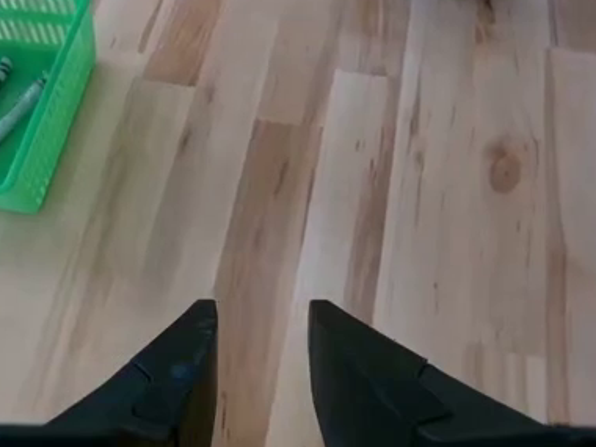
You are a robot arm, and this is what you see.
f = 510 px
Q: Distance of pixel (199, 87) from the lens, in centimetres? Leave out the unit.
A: 33.6
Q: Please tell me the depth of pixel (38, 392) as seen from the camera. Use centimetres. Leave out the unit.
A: 24.9
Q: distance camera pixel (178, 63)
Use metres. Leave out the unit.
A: 0.343
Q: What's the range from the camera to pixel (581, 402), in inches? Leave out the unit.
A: 10.7
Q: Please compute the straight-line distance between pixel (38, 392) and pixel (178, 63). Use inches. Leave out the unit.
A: 9.0
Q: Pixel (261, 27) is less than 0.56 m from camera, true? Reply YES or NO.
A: YES
